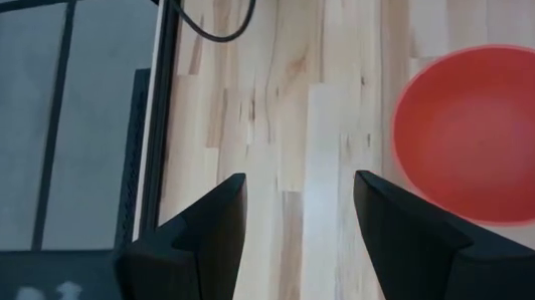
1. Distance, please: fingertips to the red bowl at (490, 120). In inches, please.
11.9
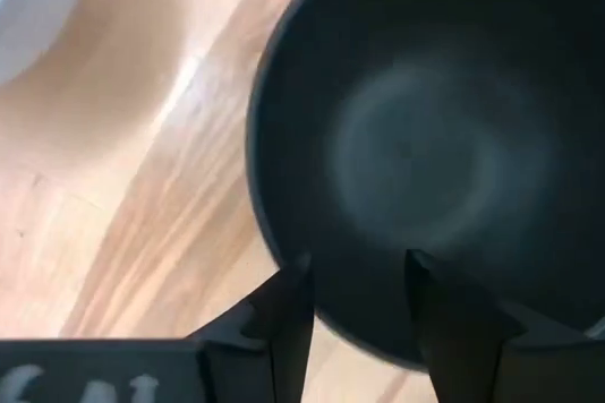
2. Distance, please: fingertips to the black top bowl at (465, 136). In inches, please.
4.3
